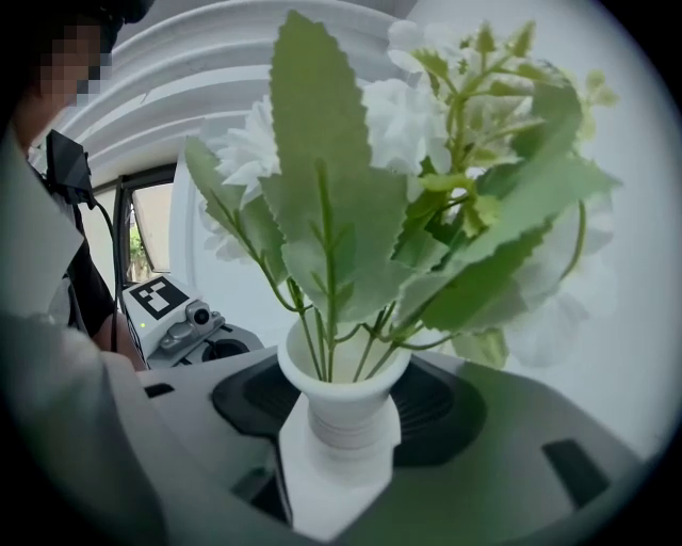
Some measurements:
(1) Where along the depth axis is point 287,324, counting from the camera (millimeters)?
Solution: 805
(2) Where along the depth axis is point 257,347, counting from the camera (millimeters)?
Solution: 156
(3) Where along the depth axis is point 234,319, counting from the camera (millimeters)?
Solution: 731
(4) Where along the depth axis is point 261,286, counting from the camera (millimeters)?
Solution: 739
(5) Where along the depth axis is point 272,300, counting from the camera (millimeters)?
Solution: 763
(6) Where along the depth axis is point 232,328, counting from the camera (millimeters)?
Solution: 168
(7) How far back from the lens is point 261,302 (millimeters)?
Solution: 752
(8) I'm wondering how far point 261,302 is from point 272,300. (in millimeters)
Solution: 57
